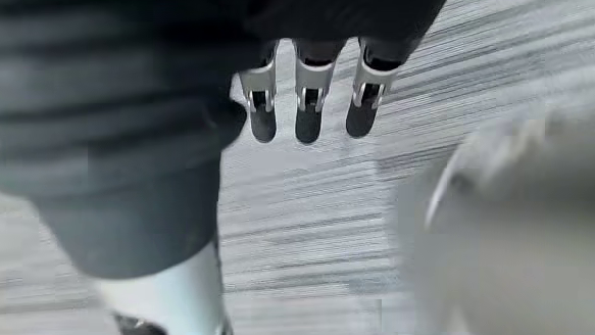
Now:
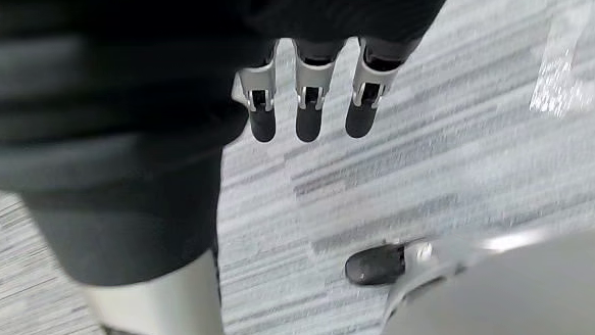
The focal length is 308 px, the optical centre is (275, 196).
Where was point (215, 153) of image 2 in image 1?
on the gripper
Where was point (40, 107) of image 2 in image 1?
on the gripper
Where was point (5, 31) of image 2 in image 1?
on the gripper
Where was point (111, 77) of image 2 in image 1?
on the gripper
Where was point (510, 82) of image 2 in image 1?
out of view
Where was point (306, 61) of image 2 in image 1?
on the gripper
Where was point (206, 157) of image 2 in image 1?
on the gripper
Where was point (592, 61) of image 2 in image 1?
out of view
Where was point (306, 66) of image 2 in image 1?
on the gripper
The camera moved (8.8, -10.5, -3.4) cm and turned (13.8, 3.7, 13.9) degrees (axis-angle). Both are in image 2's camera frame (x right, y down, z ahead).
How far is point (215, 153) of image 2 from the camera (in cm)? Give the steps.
In image 1: it moves with the camera, so can't triangulate
Estimated depth ≈ 7.1 cm
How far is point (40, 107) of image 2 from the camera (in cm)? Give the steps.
In image 1: it moves with the camera, so can't triangulate
Estimated depth ≈ 5.5 cm
